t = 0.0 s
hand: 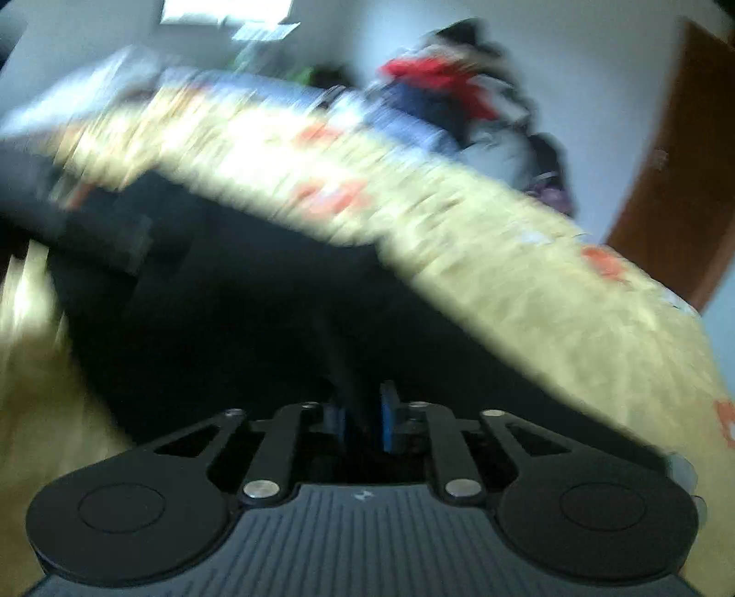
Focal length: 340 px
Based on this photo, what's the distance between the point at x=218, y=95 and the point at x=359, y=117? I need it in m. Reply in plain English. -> approx 0.415m
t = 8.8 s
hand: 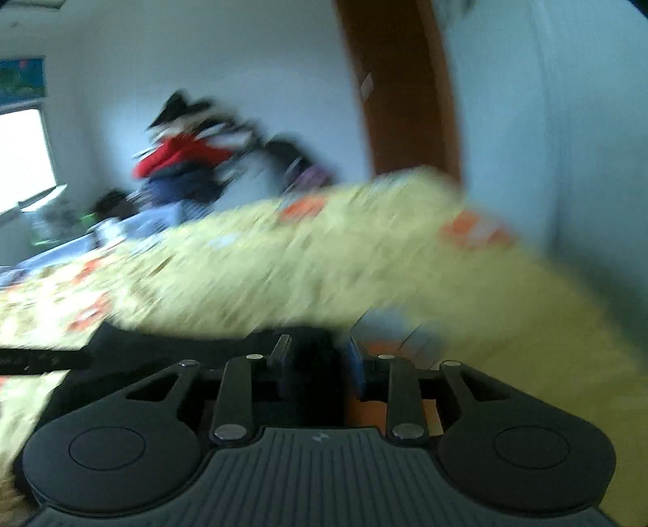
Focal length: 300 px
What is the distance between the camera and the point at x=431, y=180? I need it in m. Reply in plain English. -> 0.560m, roughly.
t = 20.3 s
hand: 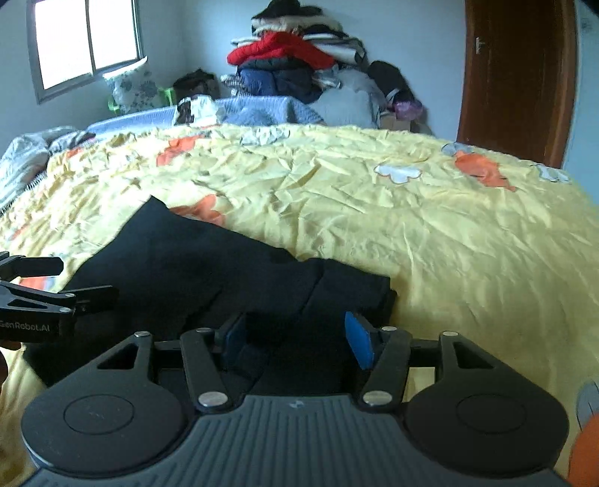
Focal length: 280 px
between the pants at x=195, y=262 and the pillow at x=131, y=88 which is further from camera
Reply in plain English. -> Looks like the pillow.
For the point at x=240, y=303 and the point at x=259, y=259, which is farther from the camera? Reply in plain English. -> The point at x=259, y=259 is further.
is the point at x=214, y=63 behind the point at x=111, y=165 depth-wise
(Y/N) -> Y
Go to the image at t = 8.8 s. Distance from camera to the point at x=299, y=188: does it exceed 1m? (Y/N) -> Y
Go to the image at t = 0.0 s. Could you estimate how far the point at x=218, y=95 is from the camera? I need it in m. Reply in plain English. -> It's roughly 0.756m from the lens.
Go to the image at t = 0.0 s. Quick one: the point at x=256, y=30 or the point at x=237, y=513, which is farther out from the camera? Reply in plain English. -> The point at x=256, y=30 is farther.
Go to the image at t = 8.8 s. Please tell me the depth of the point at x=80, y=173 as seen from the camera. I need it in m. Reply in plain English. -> Estimated at 2.129m.
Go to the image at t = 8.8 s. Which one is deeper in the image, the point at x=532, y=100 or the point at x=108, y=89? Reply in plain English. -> The point at x=108, y=89, it's more distant.
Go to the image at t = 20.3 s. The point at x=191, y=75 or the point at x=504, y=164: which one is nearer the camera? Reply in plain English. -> The point at x=504, y=164 sits closer.
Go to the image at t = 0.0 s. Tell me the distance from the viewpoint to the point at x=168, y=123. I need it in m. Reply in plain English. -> Somewhere near 0.536m.
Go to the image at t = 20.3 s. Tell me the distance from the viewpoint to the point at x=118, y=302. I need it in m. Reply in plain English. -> Depth: 0.180m.
